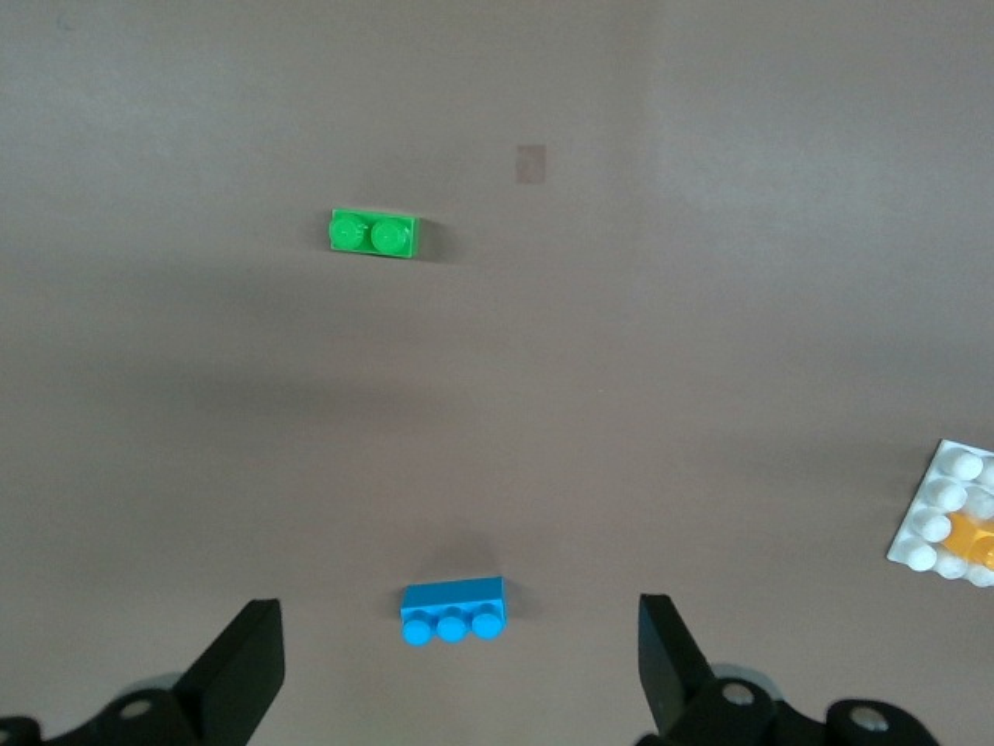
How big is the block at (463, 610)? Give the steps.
True size ≈ 9.7 cm
Edge pixels: (401, 617), (506, 606)
Size in pixels = √((506 - 401)² + (617 - 606)²) = 106 px
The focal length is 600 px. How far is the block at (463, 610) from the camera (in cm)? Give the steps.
Depth = focal length × true size / size in pixels = 600 × 9.7 / 106 = 54.9 cm
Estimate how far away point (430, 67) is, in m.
0.47
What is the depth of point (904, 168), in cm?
48.7
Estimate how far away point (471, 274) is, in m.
0.51
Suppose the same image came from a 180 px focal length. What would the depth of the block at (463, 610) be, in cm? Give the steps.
Depth = focal length × true size / size in pixels = 180 × 9.7 / 106 = 16.5 cm
